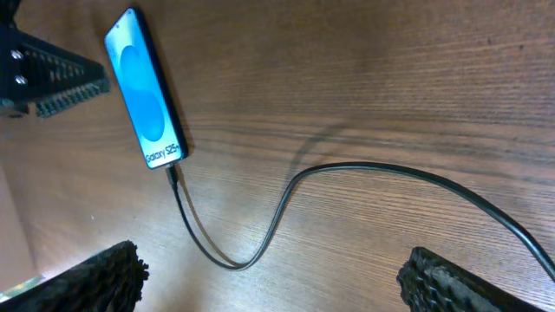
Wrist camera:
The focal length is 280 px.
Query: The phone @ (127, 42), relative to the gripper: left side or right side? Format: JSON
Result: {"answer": "left"}
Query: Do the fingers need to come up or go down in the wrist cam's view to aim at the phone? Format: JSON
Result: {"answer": "up"}
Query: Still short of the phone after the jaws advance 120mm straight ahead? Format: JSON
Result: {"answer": true}
